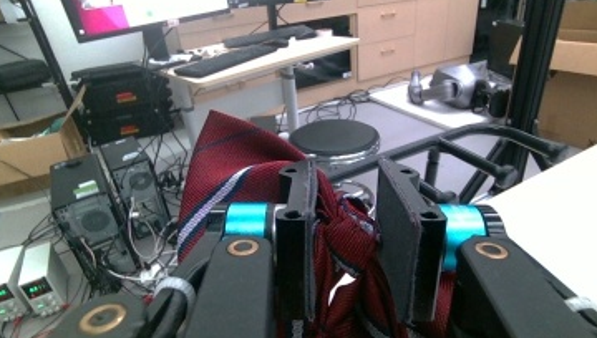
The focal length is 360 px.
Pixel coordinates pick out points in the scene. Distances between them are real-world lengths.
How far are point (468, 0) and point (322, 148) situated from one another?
2.85 m

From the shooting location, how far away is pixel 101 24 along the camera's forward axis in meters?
1.29

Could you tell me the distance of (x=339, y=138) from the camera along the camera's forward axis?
1.22 metres

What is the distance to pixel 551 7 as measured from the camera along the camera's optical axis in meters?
1.15

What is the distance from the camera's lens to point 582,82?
1.70 m

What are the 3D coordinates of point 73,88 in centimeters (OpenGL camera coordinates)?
(-144.3, 51.7, -235.1)

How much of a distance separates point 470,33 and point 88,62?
3205mm

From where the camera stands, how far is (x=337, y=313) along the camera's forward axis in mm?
97

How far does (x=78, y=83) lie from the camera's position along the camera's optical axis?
2301 millimetres

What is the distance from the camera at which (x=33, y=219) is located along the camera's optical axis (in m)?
1.75

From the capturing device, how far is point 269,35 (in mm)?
1787

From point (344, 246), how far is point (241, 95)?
1916 mm

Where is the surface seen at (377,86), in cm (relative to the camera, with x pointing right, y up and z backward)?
(67.5, 69.9, -305.2)

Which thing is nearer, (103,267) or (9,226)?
(103,267)

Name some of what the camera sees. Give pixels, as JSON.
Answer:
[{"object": "dark red striped tie", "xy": [234, 163]}]

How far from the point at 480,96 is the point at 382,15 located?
106.8 centimetres

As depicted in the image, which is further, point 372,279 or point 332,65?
point 332,65

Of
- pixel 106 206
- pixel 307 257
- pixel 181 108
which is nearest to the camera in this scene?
pixel 307 257
